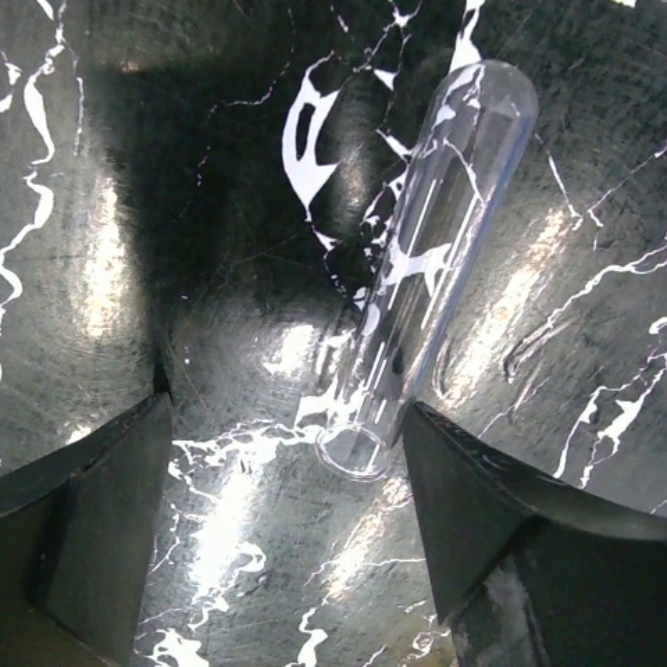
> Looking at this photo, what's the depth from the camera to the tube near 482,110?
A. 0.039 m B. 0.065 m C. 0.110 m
C
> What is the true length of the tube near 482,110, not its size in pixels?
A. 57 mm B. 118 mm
B
